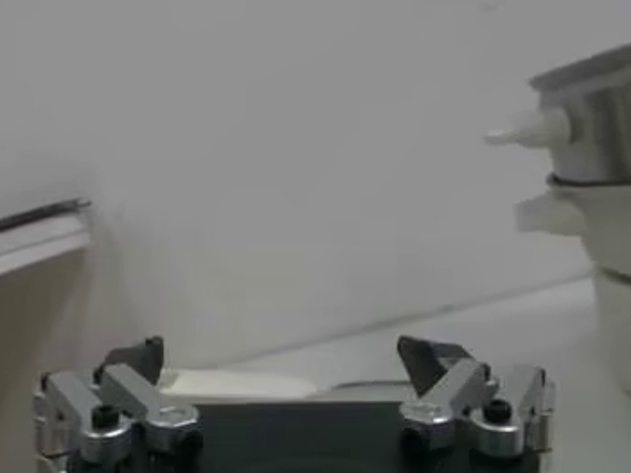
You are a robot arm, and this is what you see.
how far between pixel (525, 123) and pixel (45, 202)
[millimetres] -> Roughly 631 millimetres.
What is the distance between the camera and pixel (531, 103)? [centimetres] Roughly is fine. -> It's about 71 centimetres away.
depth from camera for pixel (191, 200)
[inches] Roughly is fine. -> It's roughly 30 inches from the lens.
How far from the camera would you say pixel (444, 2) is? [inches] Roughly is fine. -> The depth is 28 inches.
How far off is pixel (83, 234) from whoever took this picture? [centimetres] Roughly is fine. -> Around 73 centimetres.
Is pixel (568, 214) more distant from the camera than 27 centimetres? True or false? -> True
